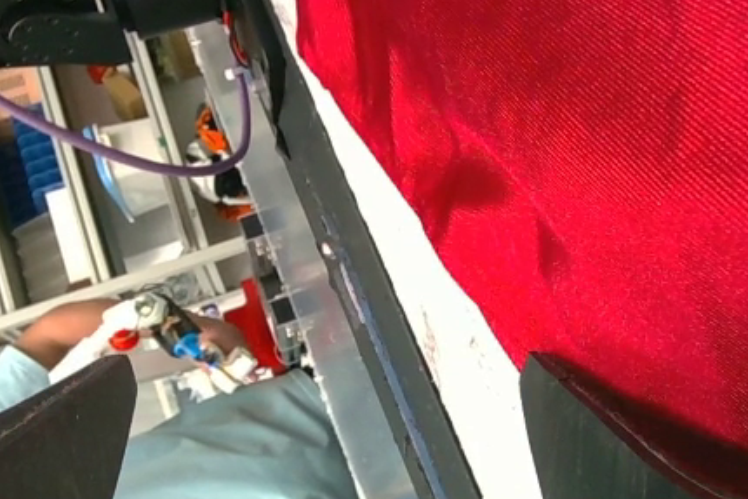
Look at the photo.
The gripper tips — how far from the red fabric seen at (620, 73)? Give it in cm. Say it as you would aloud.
Nine centimetres
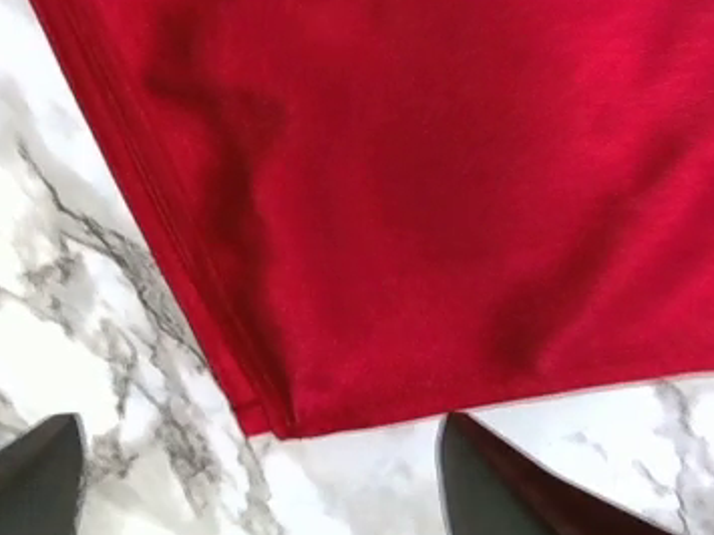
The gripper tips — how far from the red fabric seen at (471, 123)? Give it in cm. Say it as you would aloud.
Eight centimetres
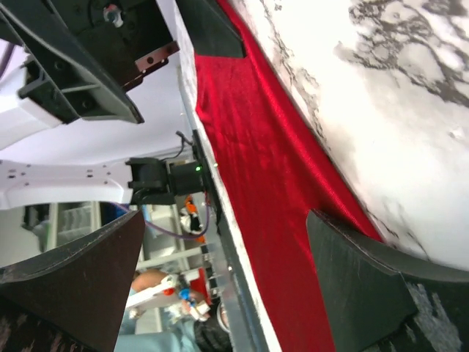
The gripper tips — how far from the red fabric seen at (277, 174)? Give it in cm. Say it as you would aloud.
Six centimetres
